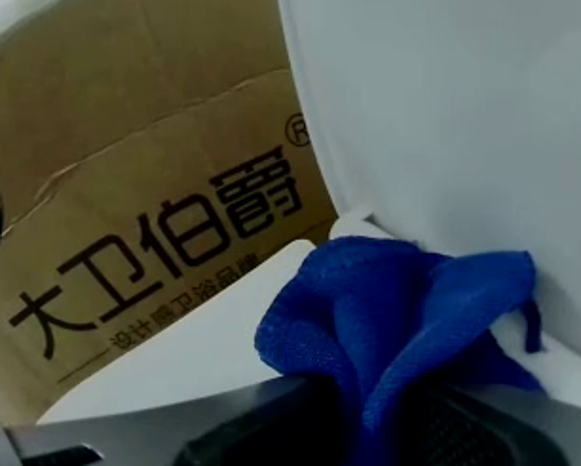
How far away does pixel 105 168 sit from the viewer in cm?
24.8

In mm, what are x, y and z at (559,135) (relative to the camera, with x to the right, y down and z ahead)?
(70, -27, 52)

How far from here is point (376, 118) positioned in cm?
12.8

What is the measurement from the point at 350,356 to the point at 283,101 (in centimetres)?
25.7

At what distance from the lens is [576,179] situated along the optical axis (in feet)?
0.171

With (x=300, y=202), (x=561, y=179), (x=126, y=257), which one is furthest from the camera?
(x=300, y=202)

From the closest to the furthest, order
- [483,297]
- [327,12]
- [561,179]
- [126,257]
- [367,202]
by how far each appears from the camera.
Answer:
[561,179]
[483,297]
[327,12]
[367,202]
[126,257]

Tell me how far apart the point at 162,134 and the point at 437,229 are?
245mm

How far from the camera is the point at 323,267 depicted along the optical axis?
0.356 feet

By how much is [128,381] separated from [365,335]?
18.7 centimetres

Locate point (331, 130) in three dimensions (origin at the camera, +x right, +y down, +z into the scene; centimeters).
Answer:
(2.4, -6.6, 17.6)

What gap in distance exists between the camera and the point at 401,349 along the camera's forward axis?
90mm

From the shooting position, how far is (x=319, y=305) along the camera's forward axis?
4.16 inches

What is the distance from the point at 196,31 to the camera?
0.224 meters

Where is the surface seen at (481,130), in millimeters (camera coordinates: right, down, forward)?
(61, -35, 77)

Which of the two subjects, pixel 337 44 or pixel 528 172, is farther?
pixel 337 44

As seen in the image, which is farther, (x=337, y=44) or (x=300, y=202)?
(x=300, y=202)

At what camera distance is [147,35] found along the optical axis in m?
0.212

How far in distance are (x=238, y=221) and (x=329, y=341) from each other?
0.234 metres

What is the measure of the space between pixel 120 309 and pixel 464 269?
0.333m

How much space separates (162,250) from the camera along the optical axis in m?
0.298

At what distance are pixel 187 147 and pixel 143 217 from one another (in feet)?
0.260

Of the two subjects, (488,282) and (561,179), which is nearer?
(561,179)
